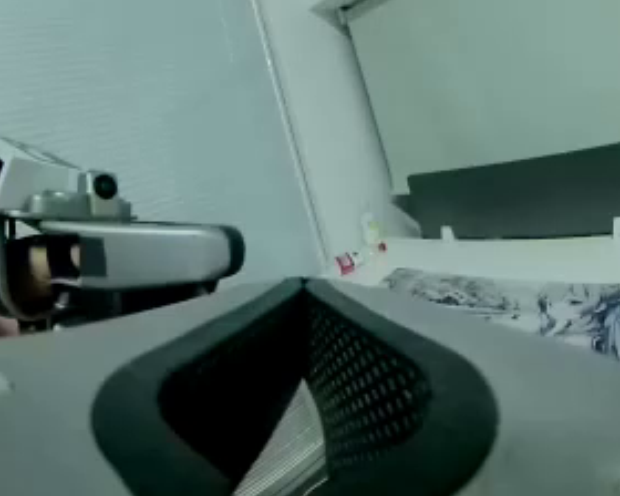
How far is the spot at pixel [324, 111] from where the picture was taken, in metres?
1.214 m
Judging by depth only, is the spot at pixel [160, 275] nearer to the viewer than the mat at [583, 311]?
yes
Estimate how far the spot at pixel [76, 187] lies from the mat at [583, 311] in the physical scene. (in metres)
0.827 m
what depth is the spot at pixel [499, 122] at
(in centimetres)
97.0 cm
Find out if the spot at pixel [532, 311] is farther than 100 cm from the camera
no
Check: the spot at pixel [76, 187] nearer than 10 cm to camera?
no
